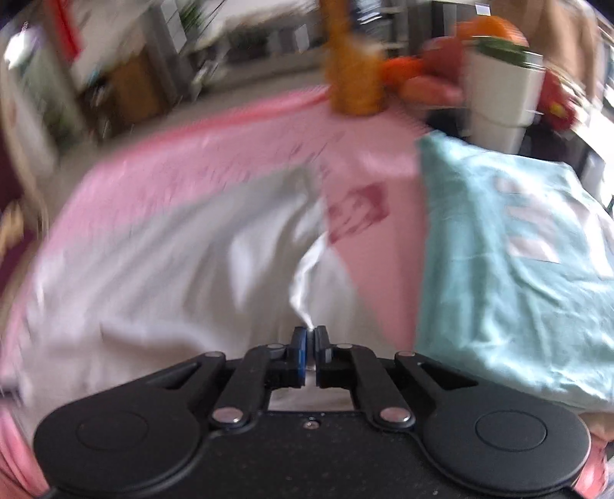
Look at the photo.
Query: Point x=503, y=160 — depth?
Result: 8.4in
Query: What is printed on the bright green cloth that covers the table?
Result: The cloth covering the table is pink rather than green, and it has a reddish printed design.
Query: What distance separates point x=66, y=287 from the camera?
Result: 10.1in
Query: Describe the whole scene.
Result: A black gripper reaches over a table with a pink covering, where a greyish-white cloth is spread out and a light blue cloth lies to the right. Behind them are an amber-yellow container, a white container and some red and orange rounded items that look like fruit. The background is a blurry, cluttered room.
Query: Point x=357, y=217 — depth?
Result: 9.7in
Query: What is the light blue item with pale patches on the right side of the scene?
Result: It is a piece of fabric, apparently folded or draped.
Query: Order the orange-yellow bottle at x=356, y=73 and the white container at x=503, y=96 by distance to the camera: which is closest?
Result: the white container
